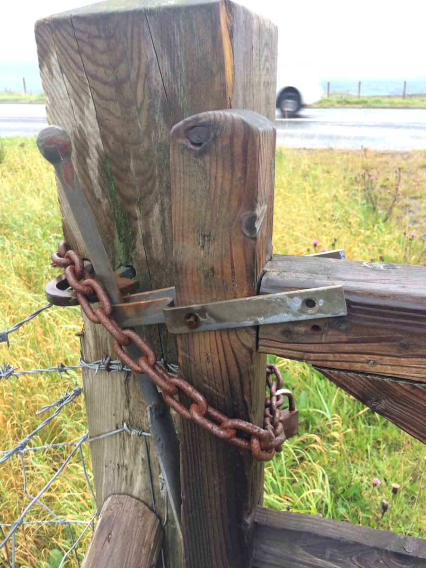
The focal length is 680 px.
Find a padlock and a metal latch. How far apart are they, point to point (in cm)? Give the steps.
Padlock: pixel (289, 414), depth ≈ 79.9 cm
Metal latch: pixel (212, 309), depth ≈ 60.3 cm
Gap across the image ≈ 15.8 cm
Depth gap = 79.9 - 60.3 = 19.6 cm
Total distance = sqrt(gap across the image^2 + depth gap^2) = sqrt(15.8^2 + 19.6^2) = 25.2 cm
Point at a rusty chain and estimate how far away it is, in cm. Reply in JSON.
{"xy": [171, 382], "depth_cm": 63.0}
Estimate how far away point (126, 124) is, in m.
0.635
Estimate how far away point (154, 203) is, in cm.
65.6
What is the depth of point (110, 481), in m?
0.802
